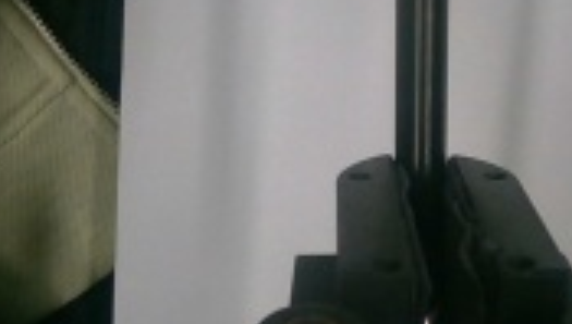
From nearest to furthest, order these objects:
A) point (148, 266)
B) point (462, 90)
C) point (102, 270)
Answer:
point (462, 90) → point (148, 266) → point (102, 270)

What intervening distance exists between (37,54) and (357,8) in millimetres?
138

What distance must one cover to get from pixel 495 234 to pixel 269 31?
139 millimetres

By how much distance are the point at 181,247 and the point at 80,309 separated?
0.124 m

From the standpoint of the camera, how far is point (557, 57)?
0.632 feet

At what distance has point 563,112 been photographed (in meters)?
0.195

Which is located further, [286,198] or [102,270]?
[102,270]

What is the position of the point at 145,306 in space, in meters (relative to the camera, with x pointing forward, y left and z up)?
(0.227, 0.043, -0.045)

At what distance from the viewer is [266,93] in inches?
8.20

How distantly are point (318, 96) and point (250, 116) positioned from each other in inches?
0.83

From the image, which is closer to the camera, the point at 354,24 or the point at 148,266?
the point at 354,24

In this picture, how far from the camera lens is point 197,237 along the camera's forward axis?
22.0 centimetres

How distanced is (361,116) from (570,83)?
6.0 centimetres

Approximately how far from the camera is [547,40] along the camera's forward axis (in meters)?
0.192

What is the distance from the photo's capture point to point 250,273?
0.219m

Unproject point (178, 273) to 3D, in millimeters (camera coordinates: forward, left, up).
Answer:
(223, 32, -34)

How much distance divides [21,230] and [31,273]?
2.3 centimetres

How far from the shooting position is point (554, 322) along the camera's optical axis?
0.068m

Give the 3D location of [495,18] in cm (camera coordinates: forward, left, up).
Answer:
(19.4, -5.9, 4.0)

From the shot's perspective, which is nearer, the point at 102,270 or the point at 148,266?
the point at 148,266

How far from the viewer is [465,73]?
0.649 feet

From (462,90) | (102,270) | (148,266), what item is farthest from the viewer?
(102,270)

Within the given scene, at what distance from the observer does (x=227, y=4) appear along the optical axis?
0.205 meters
